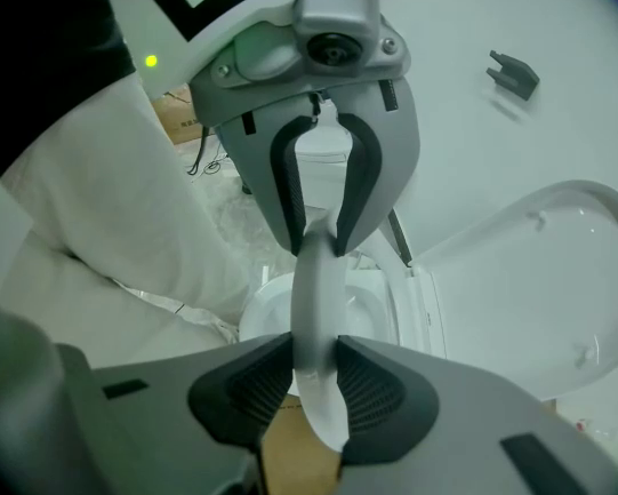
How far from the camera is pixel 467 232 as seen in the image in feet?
1.026

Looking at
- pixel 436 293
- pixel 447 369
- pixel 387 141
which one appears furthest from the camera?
pixel 436 293

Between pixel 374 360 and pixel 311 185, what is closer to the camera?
pixel 374 360

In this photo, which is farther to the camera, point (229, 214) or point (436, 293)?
point (229, 214)

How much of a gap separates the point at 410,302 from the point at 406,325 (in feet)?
0.220

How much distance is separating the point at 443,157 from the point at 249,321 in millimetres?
1041

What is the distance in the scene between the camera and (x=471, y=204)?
1.689 ft

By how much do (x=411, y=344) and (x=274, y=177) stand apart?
0.501 meters

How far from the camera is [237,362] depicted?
0.210 ft

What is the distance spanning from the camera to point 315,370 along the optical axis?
0.096 metres

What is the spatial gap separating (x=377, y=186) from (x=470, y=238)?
0.406m

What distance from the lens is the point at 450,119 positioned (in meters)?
0.545

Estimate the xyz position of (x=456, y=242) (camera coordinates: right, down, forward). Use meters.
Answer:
(0.366, -0.014, 0.345)

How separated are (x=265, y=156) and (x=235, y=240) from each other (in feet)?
3.292

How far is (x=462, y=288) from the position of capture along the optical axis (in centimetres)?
32.8

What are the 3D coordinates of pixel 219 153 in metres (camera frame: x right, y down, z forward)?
(-0.882, -0.923, 1.488)

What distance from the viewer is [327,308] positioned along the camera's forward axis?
0.114m

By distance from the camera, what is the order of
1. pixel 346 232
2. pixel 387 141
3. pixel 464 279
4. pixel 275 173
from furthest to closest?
pixel 464 279 > pixel 346 232 > pixel 275 173 > pixel 387 141

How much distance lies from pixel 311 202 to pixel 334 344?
1.106 m

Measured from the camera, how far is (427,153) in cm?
74.6

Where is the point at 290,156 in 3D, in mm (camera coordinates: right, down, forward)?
(-12, -58, 102)

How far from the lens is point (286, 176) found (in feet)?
0.331

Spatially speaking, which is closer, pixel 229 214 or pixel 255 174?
pixel 255 174
